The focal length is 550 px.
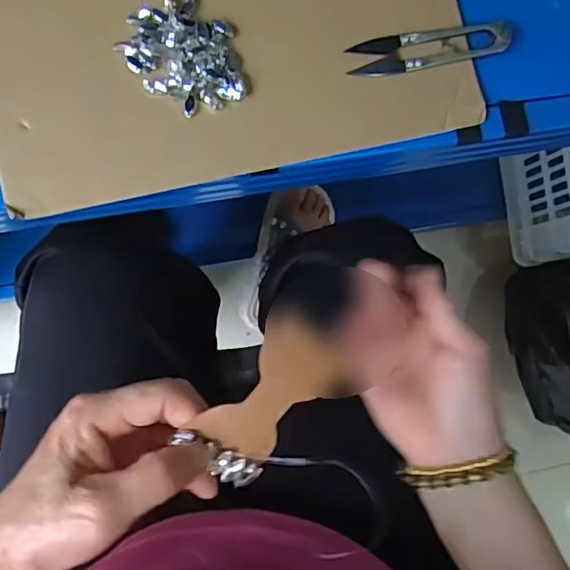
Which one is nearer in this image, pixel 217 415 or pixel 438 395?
pixel 217 415

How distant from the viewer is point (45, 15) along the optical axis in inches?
18.83

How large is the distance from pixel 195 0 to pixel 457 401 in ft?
0.900

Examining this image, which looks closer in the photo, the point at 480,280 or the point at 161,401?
the point at 161,401

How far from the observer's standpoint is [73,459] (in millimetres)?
243

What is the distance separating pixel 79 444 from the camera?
24.6 cm

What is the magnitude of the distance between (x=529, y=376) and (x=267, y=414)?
725 millimetres

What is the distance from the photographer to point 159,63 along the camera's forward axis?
0.316 meters

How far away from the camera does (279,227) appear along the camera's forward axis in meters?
0.793

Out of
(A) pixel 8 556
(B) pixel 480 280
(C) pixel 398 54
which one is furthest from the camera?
(B) pixel 480 280

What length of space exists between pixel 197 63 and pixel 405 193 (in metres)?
0.575

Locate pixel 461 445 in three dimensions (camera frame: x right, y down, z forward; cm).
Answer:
(9.5, 8.6, 29.5)

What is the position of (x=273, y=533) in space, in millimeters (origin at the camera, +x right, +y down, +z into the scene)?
(-7, 160, 355)

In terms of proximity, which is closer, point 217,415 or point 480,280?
point 217,415

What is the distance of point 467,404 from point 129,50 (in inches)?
10.74

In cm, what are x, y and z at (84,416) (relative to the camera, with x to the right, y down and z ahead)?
(-9.2, 6.0, 25.1)

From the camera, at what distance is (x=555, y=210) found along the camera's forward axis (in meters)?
0.800

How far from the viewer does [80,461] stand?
9.63 inches

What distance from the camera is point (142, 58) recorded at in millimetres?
316

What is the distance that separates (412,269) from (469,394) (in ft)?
0.257

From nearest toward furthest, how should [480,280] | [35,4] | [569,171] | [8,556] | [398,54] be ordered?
[8,556], [398,54], [35,4], [569,171], [480,280]

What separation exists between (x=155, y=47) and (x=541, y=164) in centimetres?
68.7

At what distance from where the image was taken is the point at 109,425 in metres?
0.253
